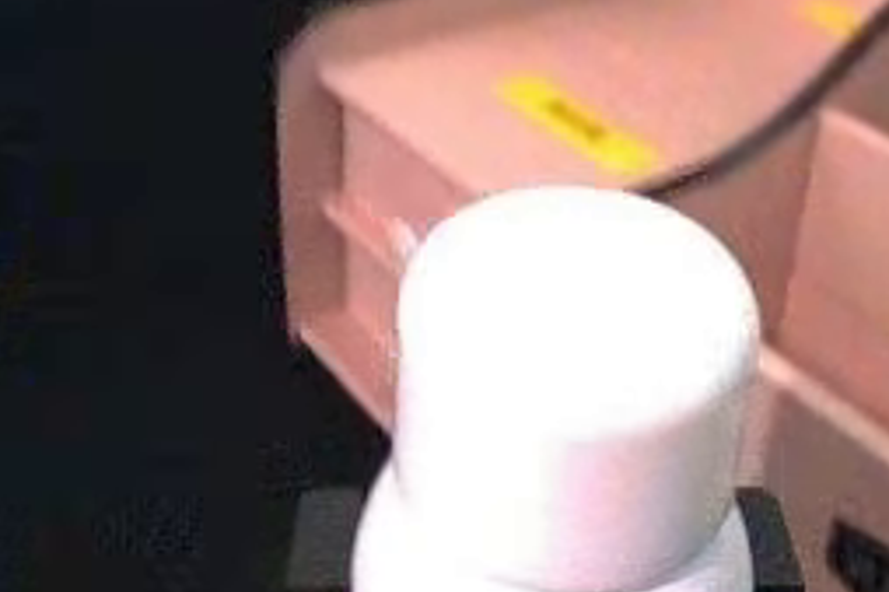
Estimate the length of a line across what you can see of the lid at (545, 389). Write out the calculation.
Actual size ≈ 3.0 cm
Endpoints: (399, 382), (742, 399)
Size in the image = √((742 − 399)² + (399 − 382)²) = 343 px
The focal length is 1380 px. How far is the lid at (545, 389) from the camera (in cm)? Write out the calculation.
Distance from the camera = focal length × actual size ÷ size in the image = 1380 × 3.0 ÷ 343 = 12.1 cm
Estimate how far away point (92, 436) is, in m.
0.346
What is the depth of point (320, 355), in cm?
37.5
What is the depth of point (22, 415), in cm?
35.2
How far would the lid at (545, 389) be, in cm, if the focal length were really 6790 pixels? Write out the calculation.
Distance from the camera = focal length × actual size ÷ size in the image = 6790 × 3.0 ÷ 343 = 59.4 cm
